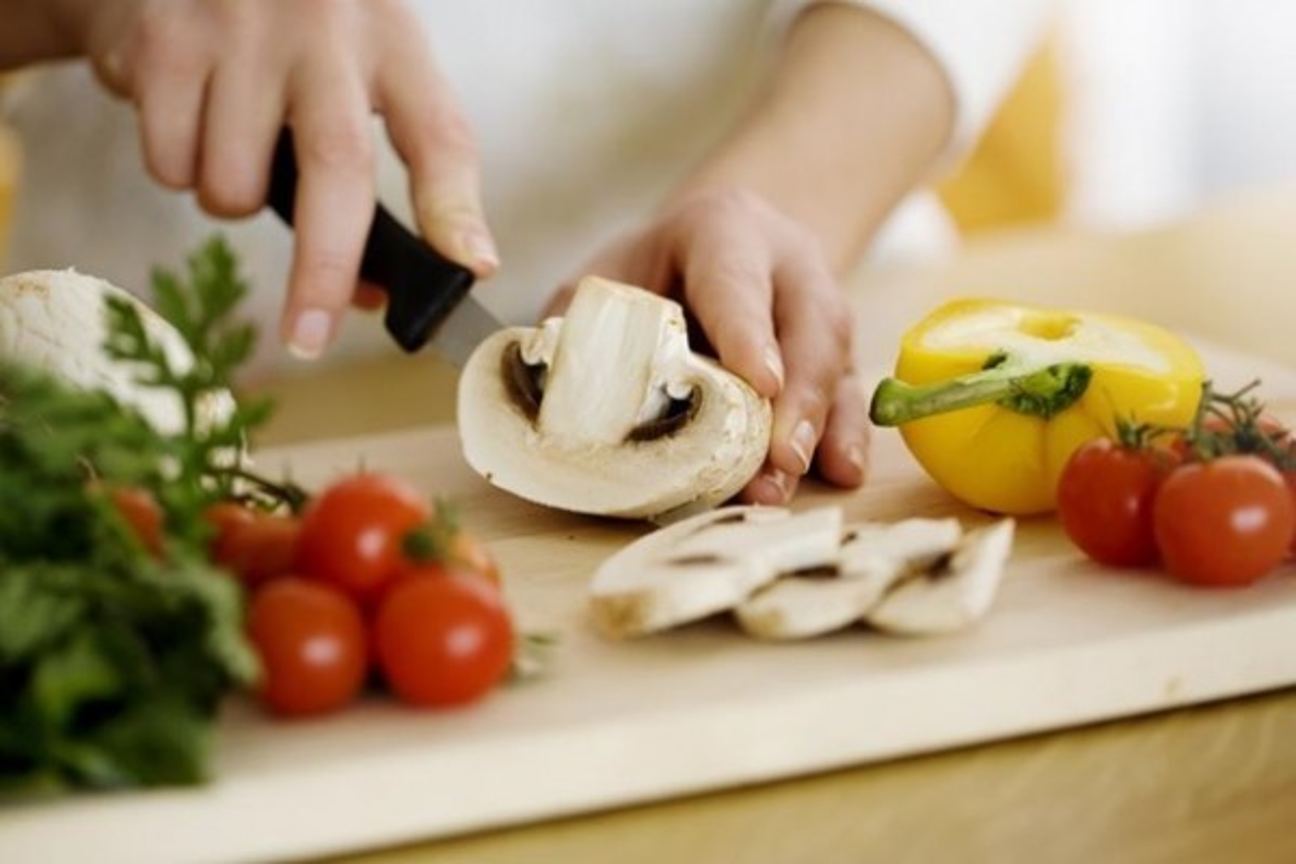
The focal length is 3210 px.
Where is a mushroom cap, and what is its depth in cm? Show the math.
Pixel: (605, 411)
Endpoints: (459, 389), (767, 433)
Span in the image = √((767 - 459)² + (433 - 389)²) = 311 px
Physical span ≈ 8.4 cm
Depth = focal length × physical span / span in the image = 3210 × 8.4 / 311 = 86.7 cm
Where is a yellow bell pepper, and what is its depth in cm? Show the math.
Pixel: (1027, 396)
Endpoints: (875, 417), (1199, 366)
Span in the image = √((1199 - 875)² + (417 - 366)²) = 328 px
Physical span ≈ 8.8 cm
Depth = focal length × physical span / span in the image = 3210 × 8.8 / 328 = 86.1 cm
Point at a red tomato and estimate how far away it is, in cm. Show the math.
Pixel: (443, 638)
Endpoints: (376, 642), (513, 636)
Span in the image = √((513 - 376)² + (642 - 636)²) = 137 px
Physical span ≈ 3.0 cm
Depth = focal length × physical span / span in the image = 3210 × 3.0 / 137 = 70.3 cm
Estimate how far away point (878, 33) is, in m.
1.107
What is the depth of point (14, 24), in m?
1.086
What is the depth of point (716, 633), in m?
0.765
